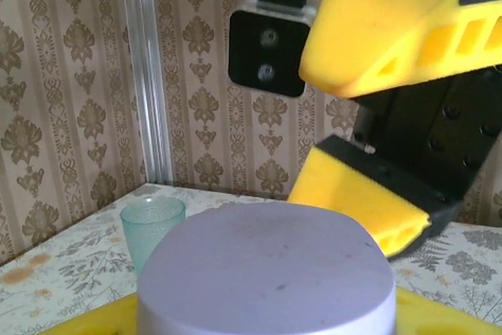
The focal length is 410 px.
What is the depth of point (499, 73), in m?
0.15
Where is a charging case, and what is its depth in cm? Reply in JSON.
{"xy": [269, 310], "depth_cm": 4.9}
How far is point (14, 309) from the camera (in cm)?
48.2
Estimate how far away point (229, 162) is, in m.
0.84
